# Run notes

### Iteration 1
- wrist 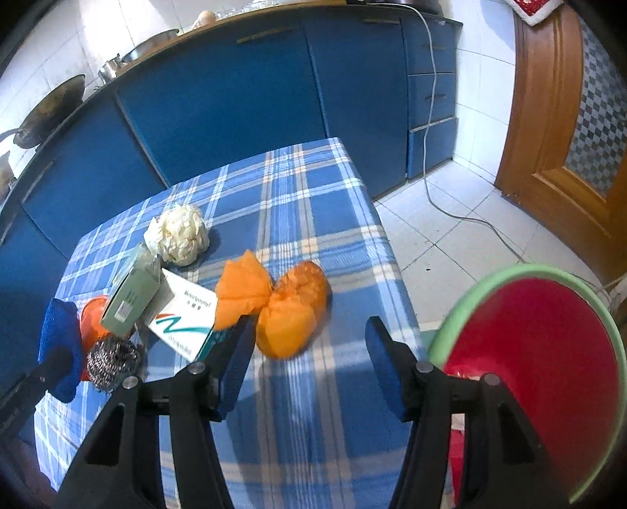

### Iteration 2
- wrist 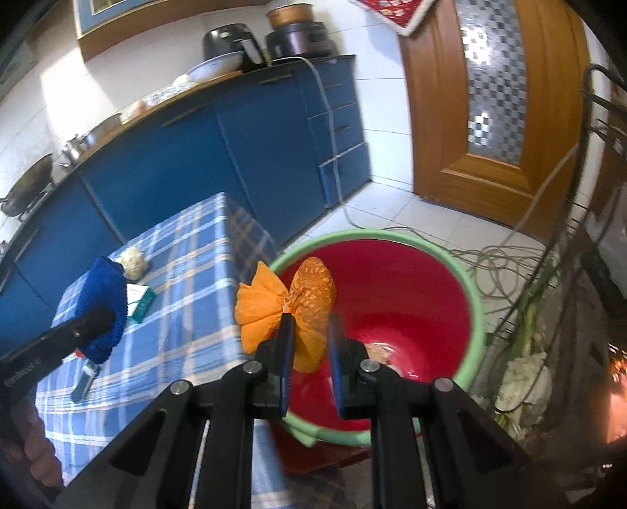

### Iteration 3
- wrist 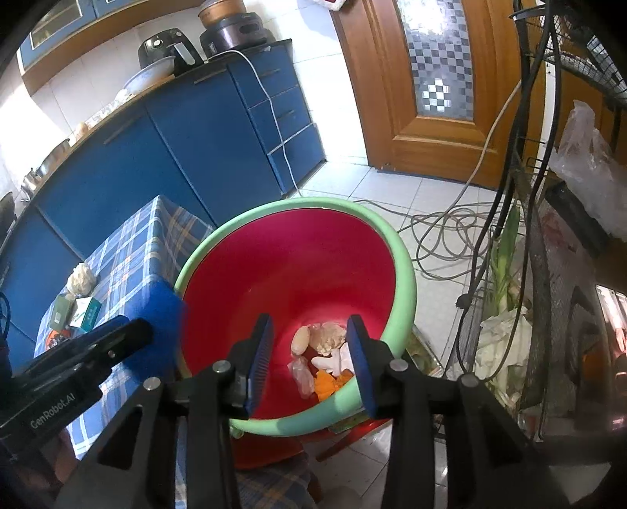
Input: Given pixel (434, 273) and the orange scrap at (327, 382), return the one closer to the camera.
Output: orange scrap at (327, 382)
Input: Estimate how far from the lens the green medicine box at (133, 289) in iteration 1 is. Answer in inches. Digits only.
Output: 5.3
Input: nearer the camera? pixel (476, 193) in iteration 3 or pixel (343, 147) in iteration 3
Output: pixel (476, 193) in iteration 3
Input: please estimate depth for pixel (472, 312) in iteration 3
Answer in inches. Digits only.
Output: 22.9
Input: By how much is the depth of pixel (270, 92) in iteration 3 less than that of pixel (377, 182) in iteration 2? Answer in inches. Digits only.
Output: 18.8
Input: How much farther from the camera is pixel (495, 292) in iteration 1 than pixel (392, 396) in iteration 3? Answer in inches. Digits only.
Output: 3.4
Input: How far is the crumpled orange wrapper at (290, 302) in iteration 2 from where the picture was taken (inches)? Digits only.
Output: 5.2
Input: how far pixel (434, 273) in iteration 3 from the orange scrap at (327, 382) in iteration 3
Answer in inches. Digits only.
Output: 22.8
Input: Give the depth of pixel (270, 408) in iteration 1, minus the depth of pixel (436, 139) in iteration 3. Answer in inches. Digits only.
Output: -29.0
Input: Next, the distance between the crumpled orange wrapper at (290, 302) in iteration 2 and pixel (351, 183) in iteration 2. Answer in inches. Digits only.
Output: 49.1
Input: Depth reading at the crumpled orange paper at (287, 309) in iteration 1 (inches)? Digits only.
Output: 5.1
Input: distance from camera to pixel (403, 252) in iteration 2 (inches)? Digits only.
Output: 11.3
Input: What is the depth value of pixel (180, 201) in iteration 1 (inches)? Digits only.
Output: 11.2
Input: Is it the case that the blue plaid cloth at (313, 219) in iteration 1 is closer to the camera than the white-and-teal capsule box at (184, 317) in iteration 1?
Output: no
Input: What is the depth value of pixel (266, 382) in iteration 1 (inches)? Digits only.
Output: 5.0
